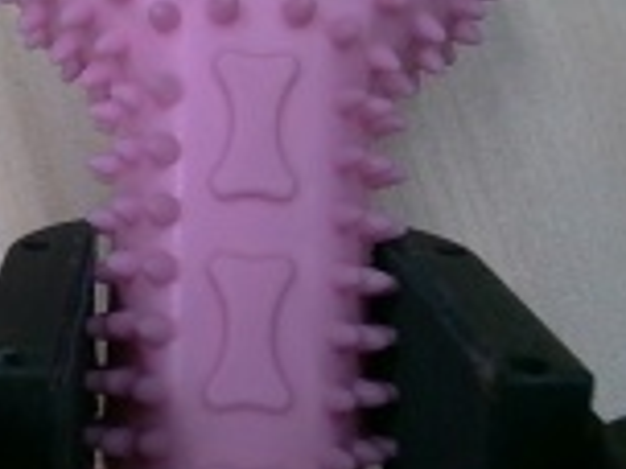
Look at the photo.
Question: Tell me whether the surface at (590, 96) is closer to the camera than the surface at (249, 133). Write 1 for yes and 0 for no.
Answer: 0

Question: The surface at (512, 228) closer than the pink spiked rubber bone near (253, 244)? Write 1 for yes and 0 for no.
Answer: 0

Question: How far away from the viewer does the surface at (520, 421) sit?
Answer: The z-distance from the camera to the surface at (520, 421) is 7.2cm.

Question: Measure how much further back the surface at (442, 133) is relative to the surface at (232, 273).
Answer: The distance from the camera to the surface at (442, 133) minus the distance to the surface at (232, 273) comes out to 5.0cm.

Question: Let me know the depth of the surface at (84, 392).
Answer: The range from the camera to the surface at (84, 392) is 7.8cm.

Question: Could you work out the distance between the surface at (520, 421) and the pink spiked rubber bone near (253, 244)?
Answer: The direct distance between the surface at (520, 421) and the pink spiked rubber bone near (253, 244) works out to 2.5cm.

